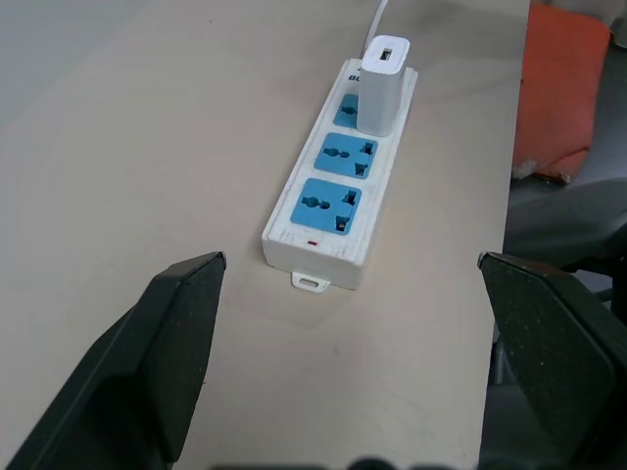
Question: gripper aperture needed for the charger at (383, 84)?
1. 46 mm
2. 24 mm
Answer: 2

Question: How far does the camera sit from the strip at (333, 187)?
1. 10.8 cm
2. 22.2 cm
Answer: 2

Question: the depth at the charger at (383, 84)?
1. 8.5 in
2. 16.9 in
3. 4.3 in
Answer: 1

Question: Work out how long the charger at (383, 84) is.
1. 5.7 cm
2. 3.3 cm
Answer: 1

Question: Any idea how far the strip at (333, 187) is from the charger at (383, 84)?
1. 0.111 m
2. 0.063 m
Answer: 2

